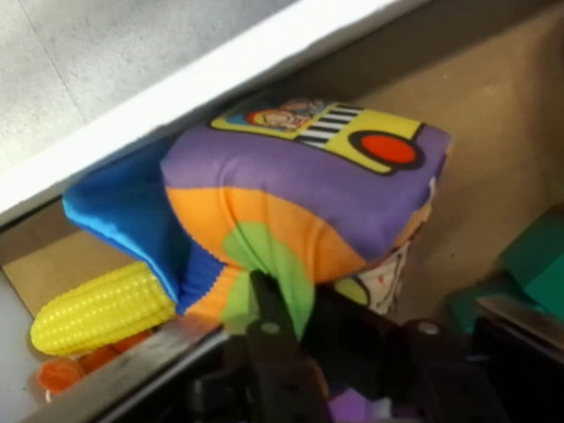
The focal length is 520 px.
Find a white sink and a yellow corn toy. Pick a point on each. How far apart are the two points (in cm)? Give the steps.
White sink: pixel (185, 99), depth ≈ 16.2 cm
Yellow corn toy: pixel (103, 307), depth ≈ 24.4 cm
Offset across the image ≈ 8.5 cm
Depth offset = 24.4 - 16.2 = 8.2 cm
Distance = √(offset across the image² + depth offset²) = √(8.5² + 8.2²) = 11.8 cm
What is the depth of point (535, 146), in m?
0.207
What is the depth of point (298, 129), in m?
0.159
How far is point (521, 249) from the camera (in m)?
0.218
